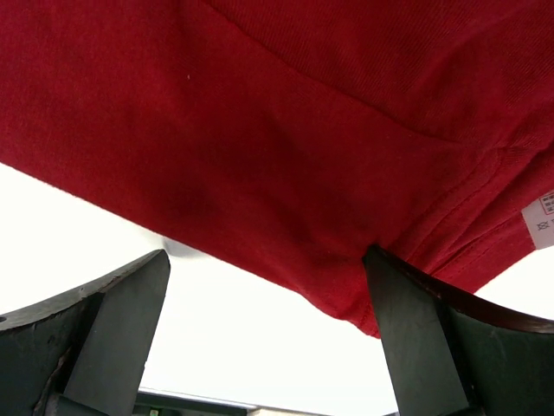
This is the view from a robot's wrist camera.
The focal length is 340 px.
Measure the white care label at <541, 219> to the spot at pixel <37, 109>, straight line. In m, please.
0.174 metres.

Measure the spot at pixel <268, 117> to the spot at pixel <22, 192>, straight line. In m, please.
0.094 metres.

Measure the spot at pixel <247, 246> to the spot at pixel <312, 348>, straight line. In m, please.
0.117 metres.

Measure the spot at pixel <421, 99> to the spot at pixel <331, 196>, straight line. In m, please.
0.044 metres.

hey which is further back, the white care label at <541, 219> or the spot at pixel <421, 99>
The white care label at <541, 219>.

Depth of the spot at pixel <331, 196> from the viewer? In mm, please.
126 millimetres.

